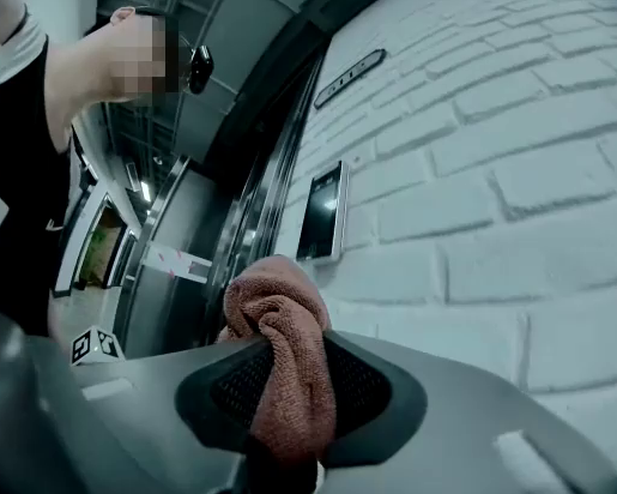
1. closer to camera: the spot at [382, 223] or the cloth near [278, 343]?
cloth near [278, 343]
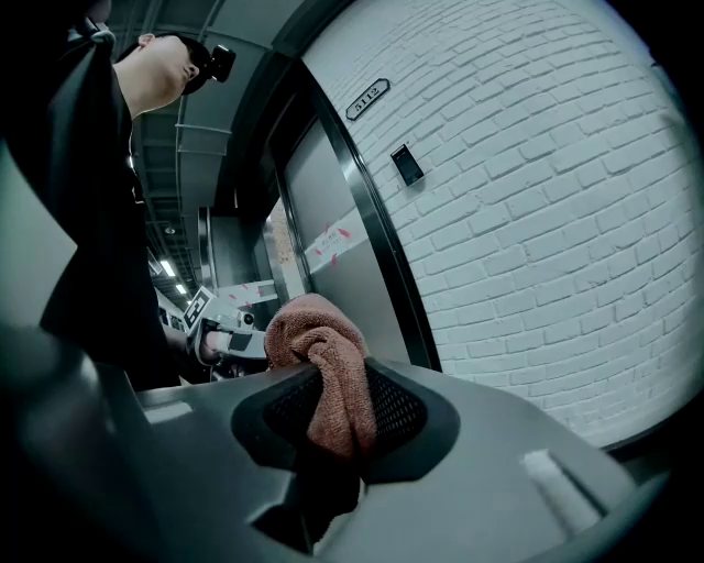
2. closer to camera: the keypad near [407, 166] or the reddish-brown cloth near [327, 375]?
reddish-brown cloth
